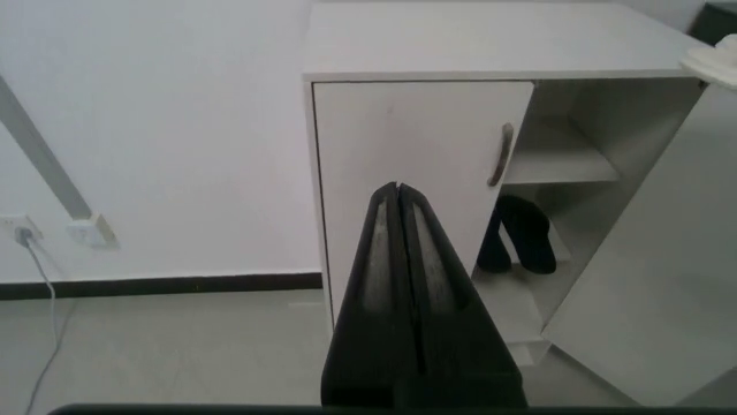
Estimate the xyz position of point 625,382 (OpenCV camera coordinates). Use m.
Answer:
(0.569, 0.376, 0.821)

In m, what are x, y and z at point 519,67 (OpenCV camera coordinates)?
(0.174, -0.163, 0.428)

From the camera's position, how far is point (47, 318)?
3.557ft

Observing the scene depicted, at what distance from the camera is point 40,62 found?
0.68 m

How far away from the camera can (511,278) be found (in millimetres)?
1037

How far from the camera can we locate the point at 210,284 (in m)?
1.12

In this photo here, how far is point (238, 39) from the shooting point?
67.0 cm

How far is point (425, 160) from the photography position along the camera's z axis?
1.638 ft

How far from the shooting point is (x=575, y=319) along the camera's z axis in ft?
2.71

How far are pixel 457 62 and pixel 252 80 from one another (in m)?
0.44

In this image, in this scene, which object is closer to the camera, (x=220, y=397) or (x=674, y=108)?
(x=674, y=108)

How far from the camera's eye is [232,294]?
1.15m

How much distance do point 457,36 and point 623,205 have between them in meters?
0.43

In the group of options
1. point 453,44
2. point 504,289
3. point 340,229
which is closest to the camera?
point 453,44

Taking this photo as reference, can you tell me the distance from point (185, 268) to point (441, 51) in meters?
0.94

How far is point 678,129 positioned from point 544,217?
34.6cm

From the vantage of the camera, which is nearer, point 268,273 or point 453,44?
point 453,44

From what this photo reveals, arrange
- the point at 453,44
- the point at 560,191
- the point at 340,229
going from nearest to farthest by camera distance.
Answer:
the point at 453,44
the point at 340,229
the point at 560,191

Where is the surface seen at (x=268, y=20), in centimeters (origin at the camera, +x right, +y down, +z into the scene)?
(-16.9, -33.0, 65.4)

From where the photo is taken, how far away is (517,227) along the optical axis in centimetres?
86.6

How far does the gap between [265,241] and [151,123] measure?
1.316ft

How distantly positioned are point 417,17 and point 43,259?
1.15 meters

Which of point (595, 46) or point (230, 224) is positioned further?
point (230, 224)
